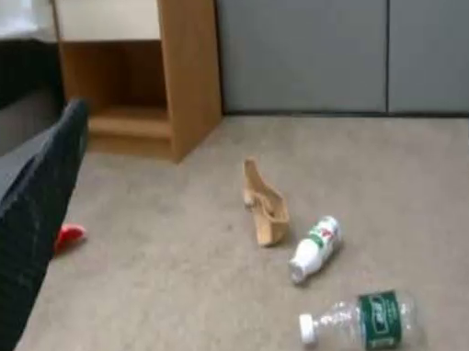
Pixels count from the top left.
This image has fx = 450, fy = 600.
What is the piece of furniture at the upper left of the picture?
It is a wooden cabinet with an open shelf and a pale drawer front.
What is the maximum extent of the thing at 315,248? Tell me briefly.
Looks like 13.1 cm.
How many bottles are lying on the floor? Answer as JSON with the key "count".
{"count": 2}
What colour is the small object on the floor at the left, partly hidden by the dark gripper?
Red
